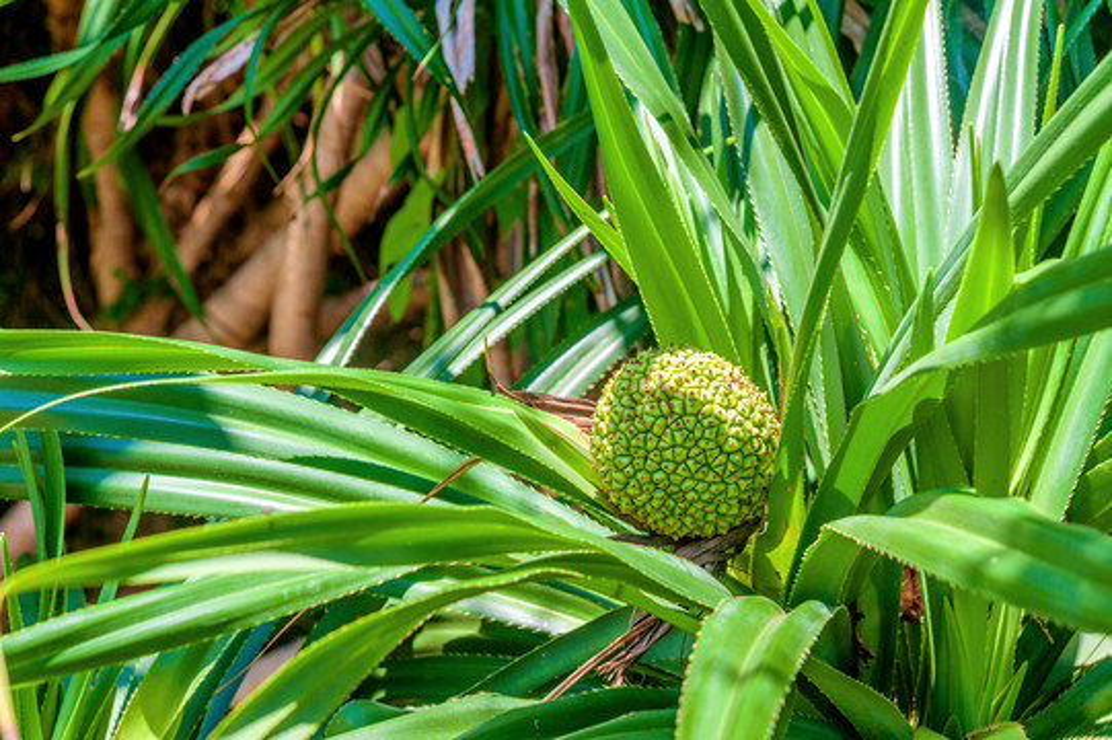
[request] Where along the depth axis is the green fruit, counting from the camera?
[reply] Approximately 153 cm.
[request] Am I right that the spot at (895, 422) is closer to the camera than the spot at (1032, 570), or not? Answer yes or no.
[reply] No.
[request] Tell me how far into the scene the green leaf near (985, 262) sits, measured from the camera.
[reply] Approximately 136 cm.
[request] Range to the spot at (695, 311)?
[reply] Approximately 170 cm.
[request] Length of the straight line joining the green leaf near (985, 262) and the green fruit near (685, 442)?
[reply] Approximately 32 cm.
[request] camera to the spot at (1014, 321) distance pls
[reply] Approximately 127 cm.
